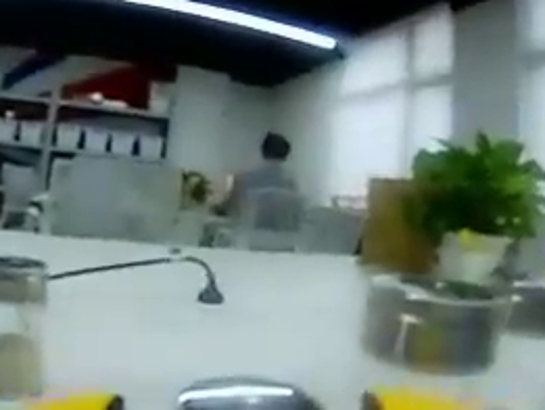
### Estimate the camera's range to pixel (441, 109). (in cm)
It's about 319.2 cm away.

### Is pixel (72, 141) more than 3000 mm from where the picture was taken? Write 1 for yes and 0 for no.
1

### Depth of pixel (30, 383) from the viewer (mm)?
That's 238 mm.

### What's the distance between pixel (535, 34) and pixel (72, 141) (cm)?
They're about 472.0 cm apart.

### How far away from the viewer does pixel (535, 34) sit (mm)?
2371 mm from the camera.

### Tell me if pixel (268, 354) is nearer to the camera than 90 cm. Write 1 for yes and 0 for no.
1

